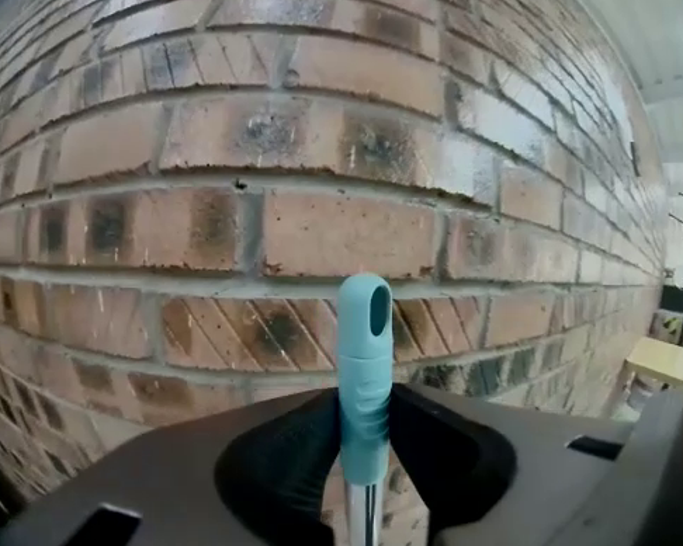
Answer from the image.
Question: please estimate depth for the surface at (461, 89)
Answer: Approx. 12.5 centimeters

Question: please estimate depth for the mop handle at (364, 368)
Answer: Approx. 8.7 centimeters

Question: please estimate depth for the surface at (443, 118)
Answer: Approx. 12.6 centimeters

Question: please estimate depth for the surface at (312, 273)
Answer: Approx. 12.7 centimeters

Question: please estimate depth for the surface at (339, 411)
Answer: Approx. 9.3 centimeters

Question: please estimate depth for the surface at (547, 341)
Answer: Approx. 18.2 centimeters

